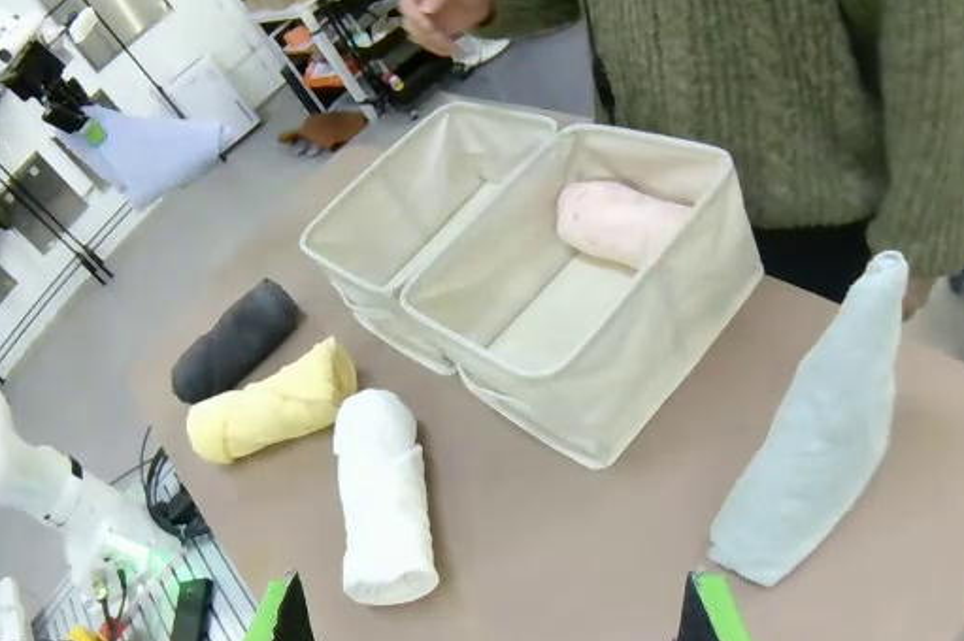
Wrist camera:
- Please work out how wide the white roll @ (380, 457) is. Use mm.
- about 77 mm
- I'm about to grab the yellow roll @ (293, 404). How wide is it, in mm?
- about 75 mm
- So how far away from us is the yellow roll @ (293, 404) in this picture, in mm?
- about 751 mm
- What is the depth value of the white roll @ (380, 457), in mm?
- about 638 mm
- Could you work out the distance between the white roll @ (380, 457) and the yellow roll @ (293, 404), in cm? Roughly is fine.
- about 17 cm
